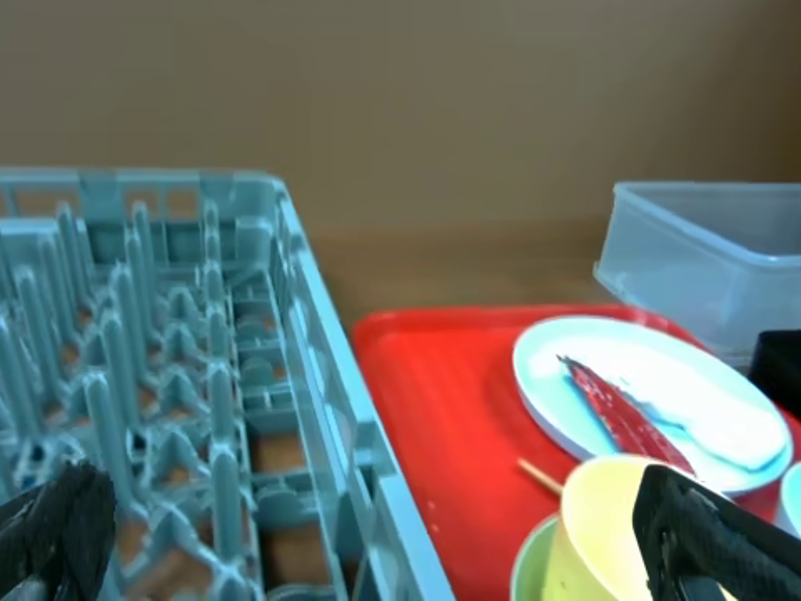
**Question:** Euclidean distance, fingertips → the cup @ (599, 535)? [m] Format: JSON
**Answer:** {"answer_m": 0.157}

